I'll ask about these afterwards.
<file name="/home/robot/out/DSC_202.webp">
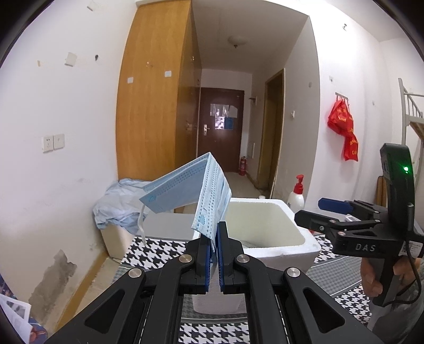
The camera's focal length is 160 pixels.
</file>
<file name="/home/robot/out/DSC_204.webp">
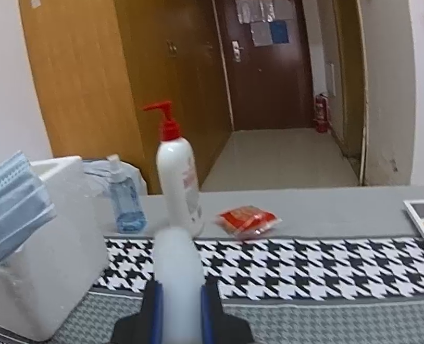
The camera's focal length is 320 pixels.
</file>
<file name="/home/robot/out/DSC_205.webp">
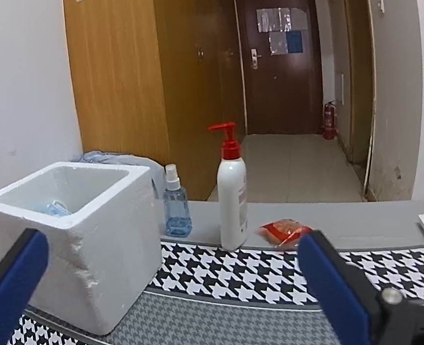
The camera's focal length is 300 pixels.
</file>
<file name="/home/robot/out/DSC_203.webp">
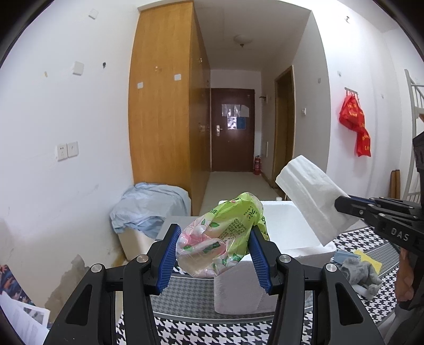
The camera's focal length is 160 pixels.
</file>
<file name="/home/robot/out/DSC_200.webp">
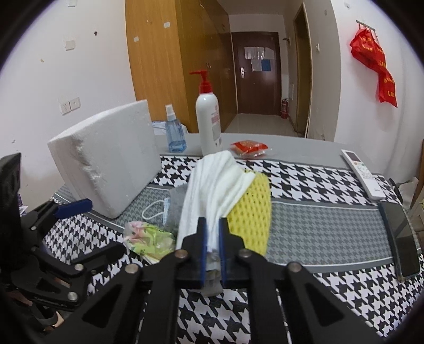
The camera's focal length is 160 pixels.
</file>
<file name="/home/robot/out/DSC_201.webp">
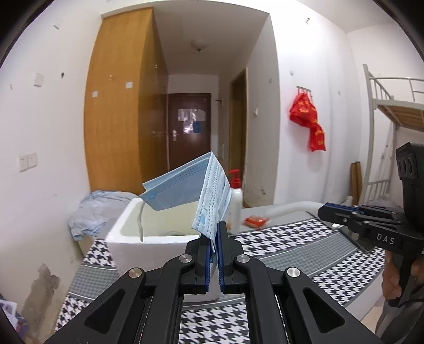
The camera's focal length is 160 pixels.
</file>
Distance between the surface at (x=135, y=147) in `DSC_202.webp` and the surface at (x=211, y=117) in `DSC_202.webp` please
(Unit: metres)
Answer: 2.69 metres
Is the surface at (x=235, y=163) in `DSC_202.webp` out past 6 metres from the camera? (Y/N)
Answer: N
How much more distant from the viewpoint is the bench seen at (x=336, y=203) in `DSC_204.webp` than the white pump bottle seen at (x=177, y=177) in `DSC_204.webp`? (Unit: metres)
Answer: 0.08 metres
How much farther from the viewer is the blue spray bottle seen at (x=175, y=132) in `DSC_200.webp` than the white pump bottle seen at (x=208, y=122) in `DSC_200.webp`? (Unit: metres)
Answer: 0.07 metres
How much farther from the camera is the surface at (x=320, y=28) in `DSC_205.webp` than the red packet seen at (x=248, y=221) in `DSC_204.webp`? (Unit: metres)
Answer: 2.87 metres
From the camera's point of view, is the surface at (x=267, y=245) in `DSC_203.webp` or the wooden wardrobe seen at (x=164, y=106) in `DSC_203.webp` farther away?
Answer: the wooden wardrobe seen at (x=164, y=106) in `DSC_203.webp`
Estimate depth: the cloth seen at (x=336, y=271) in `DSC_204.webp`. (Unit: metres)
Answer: 0.35 metres
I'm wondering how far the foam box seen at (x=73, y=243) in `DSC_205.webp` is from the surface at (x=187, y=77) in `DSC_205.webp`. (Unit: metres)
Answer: 1.69 metres
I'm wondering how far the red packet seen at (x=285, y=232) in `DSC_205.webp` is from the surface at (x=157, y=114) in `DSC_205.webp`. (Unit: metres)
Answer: 1.21 metres
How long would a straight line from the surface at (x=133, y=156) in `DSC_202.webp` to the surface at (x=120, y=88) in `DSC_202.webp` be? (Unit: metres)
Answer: 0.67 metres
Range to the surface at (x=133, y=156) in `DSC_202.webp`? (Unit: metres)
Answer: 1.36 metres
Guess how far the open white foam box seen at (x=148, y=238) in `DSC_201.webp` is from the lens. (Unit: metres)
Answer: 0.21 metres
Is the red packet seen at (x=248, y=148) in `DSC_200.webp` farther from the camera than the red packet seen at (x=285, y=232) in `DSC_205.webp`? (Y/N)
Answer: N
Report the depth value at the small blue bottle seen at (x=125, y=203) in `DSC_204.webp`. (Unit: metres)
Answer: 0.49 metres
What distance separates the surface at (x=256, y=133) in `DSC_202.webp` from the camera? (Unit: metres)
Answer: 3.09 metres
